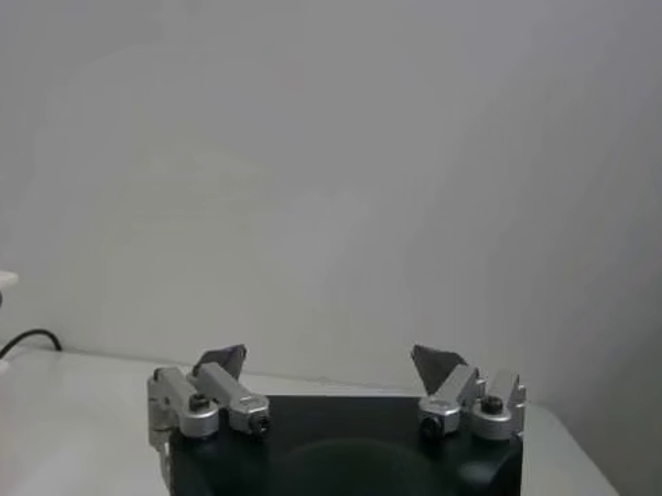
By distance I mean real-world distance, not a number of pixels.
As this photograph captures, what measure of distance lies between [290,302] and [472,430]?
1.444 ft

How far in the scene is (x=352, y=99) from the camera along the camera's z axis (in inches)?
21.00

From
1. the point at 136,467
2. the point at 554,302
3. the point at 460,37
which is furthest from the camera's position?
the point at 554,302

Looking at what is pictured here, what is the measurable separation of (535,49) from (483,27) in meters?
0.064

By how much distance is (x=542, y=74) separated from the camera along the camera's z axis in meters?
0.519

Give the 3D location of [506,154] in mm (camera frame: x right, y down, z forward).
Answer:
(206, -110, 537)

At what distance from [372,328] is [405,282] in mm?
73

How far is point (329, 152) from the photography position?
0.546 m

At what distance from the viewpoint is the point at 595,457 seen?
0.602 meters

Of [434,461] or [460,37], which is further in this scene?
[460,37]

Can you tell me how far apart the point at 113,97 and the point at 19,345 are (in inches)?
14.52

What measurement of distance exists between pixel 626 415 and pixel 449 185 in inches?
14.93

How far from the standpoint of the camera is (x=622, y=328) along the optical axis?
1.865 feet

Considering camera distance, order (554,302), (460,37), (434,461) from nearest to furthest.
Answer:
(434,461) < (460,37) < (554,302)

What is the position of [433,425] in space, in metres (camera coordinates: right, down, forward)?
(0.034, 0.059, 0.149)

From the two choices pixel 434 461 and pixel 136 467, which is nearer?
pixel 434 461

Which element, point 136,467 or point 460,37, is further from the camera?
point 460,37

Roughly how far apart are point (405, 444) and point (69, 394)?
1.617 ft

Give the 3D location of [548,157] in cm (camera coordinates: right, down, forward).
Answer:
(25.3, -10.6, 53.5)

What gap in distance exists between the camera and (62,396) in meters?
0.489

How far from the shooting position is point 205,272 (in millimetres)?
581

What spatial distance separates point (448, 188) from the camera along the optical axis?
0.546m

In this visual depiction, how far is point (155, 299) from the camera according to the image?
1.939ft
